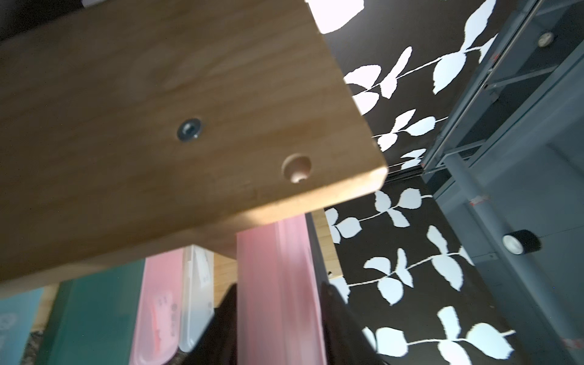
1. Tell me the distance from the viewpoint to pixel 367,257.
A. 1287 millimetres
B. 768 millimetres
B
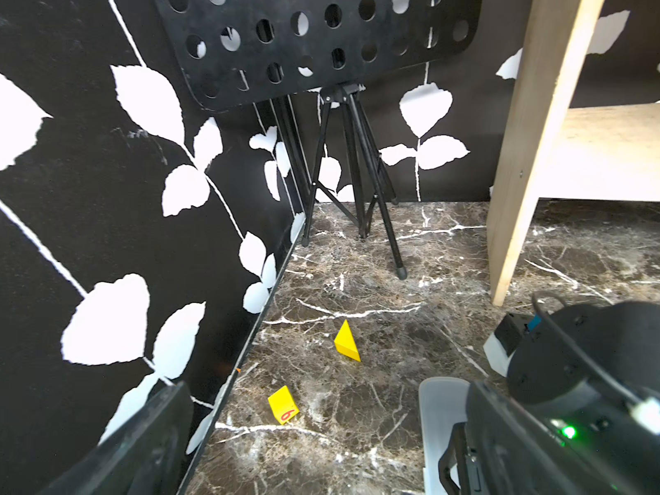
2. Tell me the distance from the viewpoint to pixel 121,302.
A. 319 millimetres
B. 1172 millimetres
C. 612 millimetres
A
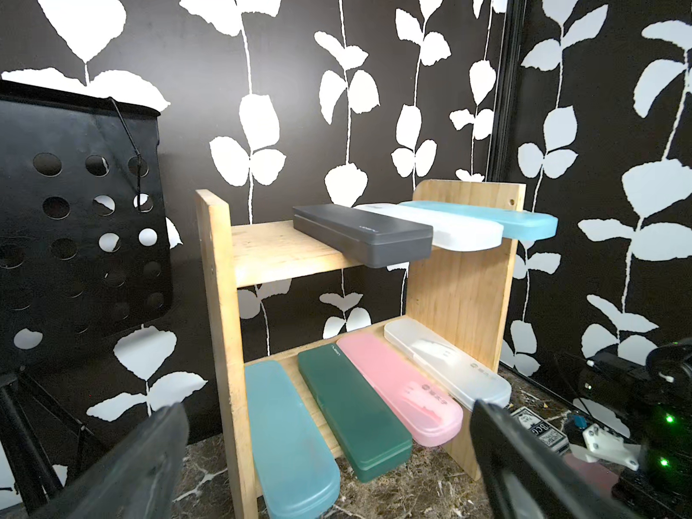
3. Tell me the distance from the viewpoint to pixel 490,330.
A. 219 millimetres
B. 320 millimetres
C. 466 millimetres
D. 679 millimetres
C
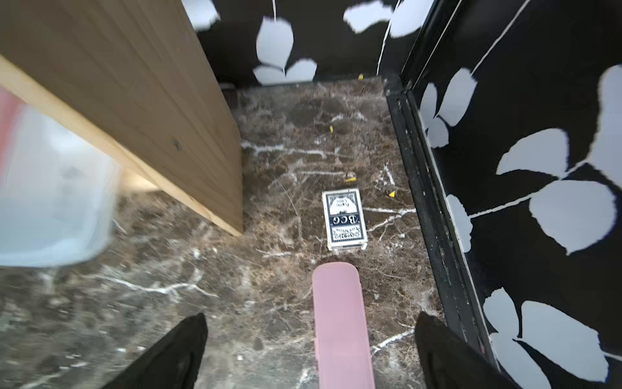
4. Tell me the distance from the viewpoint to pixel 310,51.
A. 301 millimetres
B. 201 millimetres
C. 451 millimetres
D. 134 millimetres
C
